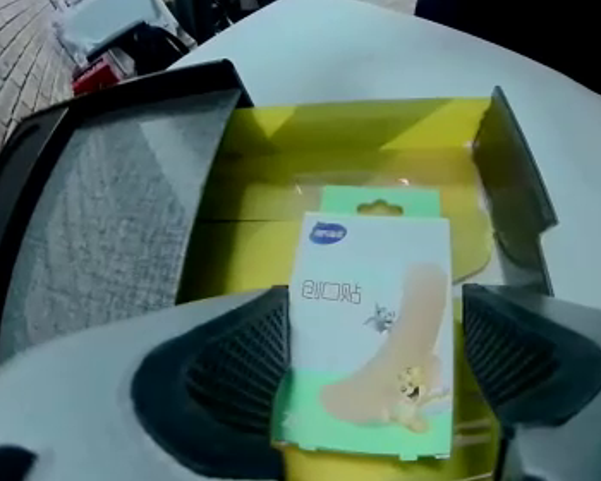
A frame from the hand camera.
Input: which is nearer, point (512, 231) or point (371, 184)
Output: point (512, 231)
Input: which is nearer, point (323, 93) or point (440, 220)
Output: point (440, 220)
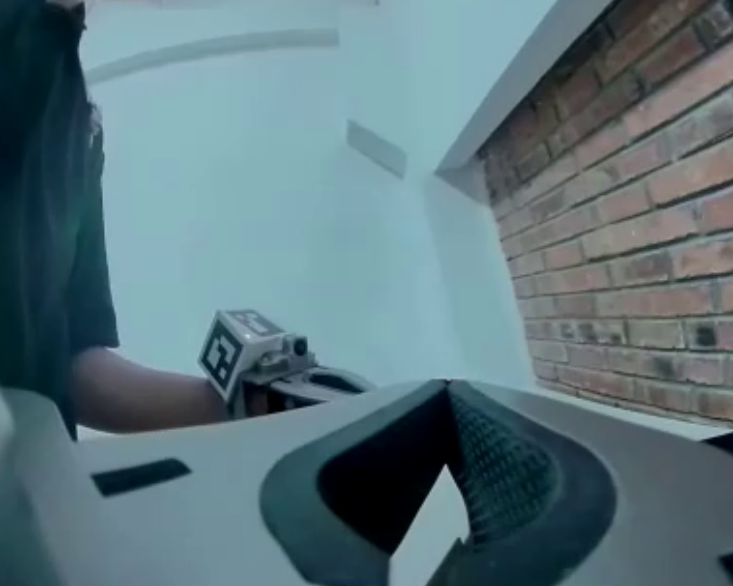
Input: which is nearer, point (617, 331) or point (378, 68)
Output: point (617, 331)
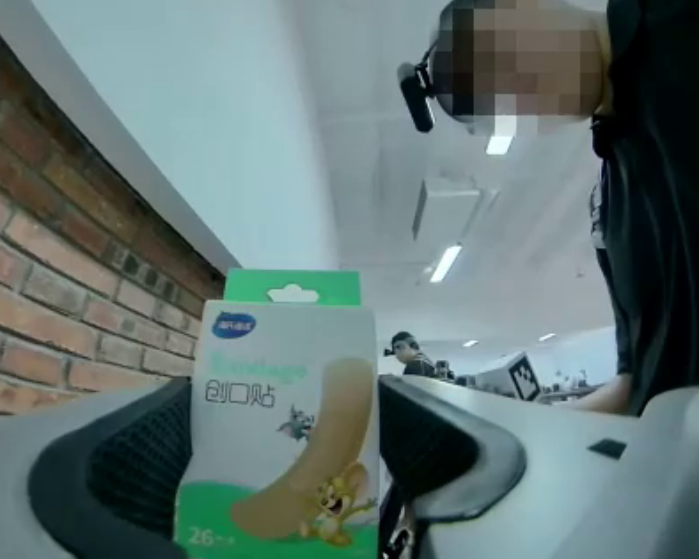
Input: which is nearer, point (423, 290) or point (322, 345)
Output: point (322, 345)
